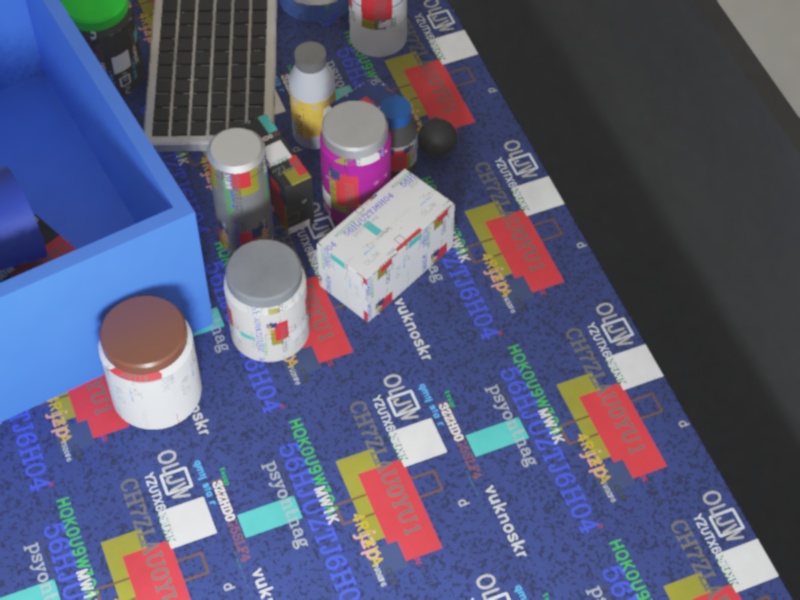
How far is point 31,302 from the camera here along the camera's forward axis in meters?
1.377

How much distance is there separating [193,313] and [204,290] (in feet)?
0.099

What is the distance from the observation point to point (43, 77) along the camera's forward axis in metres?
1.712

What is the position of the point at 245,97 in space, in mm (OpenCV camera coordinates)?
(-156, -205, 1678)

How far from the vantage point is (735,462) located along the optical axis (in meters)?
1.755

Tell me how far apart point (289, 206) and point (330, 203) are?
0.043m

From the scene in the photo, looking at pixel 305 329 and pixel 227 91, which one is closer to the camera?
pixel 305 329

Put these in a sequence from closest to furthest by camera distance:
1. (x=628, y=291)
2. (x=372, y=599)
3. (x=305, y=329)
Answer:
1. (x=372, y=599)
2. (x=305, y=329)
3. (x=628, y=291)

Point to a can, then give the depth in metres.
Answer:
(240,187), 1.494 metres

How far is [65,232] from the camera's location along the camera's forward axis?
159.8 cm

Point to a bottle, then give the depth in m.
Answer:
(401, 134), 1.586 m

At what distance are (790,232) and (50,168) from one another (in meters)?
0.718

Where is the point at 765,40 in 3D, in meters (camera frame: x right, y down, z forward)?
(0.585, -0.415, 2.652)

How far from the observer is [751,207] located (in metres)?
1.524

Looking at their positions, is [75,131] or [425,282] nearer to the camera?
[425,282]

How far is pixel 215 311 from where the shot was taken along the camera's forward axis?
1549 mm

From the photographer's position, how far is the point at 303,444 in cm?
146.8

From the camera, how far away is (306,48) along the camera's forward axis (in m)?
1.582

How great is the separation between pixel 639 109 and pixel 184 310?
528 millimetres
